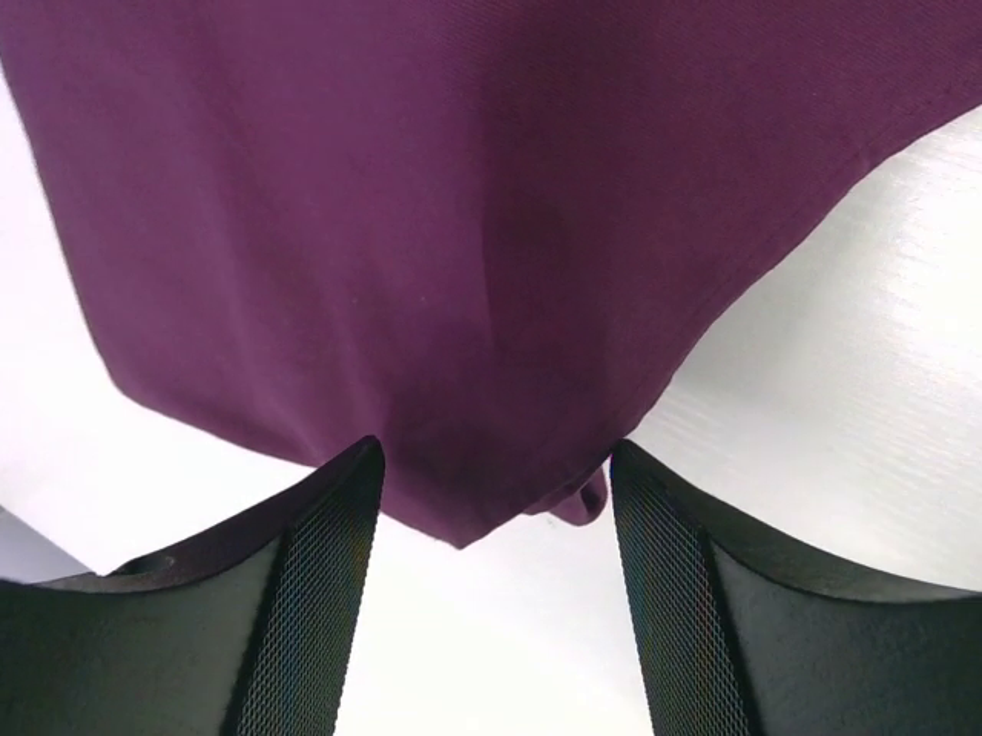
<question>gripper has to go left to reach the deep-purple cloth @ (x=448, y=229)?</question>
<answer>yes</answer>
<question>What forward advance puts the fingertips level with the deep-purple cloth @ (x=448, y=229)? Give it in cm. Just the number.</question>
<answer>2.6</answer>
